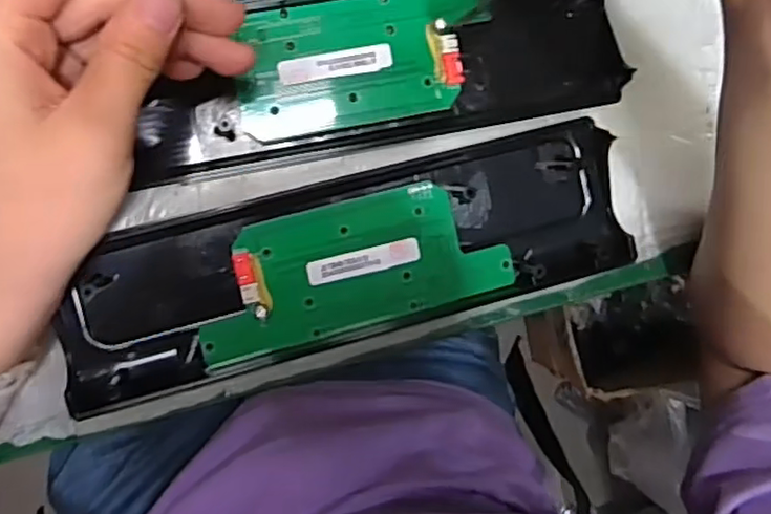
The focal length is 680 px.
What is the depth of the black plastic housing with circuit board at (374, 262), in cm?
29.1
